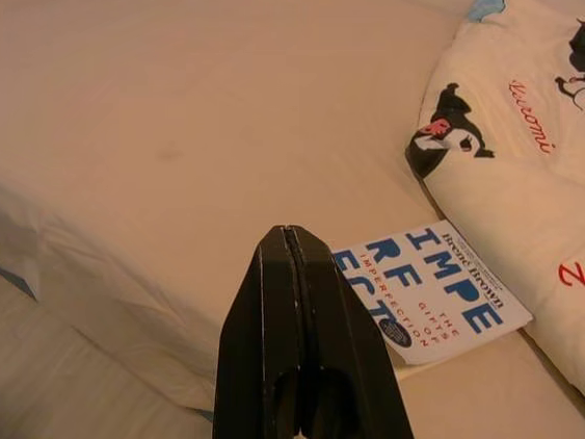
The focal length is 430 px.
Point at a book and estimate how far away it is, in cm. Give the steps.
Pixel: (433, 293)
Edge pixels: (399, 233), (471, 348)
Apparent size = sqrt((471 - 399)^2 + (348 - 233)^2) = 136 px
Physical size ≈ 12.9 cm
Distance = focal length * physical size / apparent size = 430 * 12.9 / 136 = 40.8 cm
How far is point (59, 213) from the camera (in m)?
0.45
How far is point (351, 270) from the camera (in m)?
0.42
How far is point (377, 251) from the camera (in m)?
0.44
